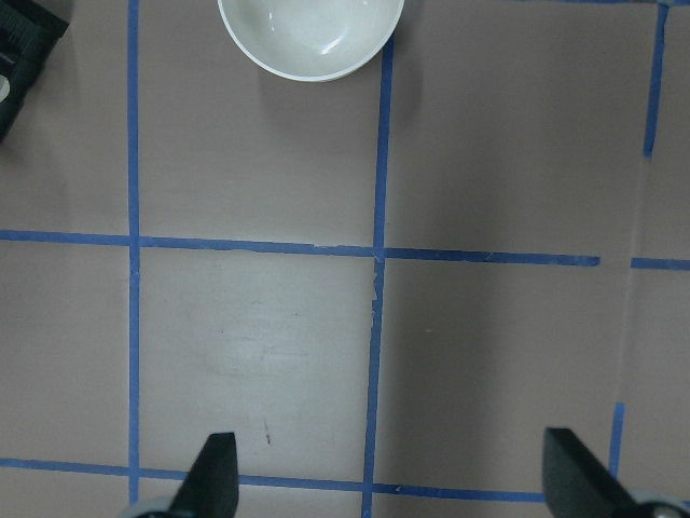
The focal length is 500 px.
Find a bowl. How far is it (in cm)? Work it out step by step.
Position in the image: (312, 31)
Opposite edges: (234, 41), (387, 41)
Apparent size = 387 - 234 = 153 px
Physical size ≈ 12.9 cm
Depth = focal length × physical size / apparent size = 500 × 12.9 / 153 = 42.2 cm
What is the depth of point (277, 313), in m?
0.495
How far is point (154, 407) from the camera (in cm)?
51.4
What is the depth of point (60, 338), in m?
0.509
